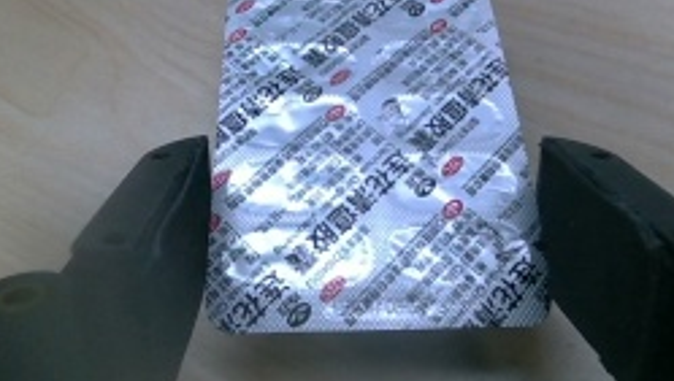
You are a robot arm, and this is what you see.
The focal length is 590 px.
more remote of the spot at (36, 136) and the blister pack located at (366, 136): the spot at (36, 136)
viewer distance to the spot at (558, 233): 85 millimeters
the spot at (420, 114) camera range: 92 millimeters
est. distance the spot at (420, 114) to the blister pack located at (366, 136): 10 millimeters
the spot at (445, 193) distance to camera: 87 millimeters
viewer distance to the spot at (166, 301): 74 millimeters
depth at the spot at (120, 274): 66 millimeters
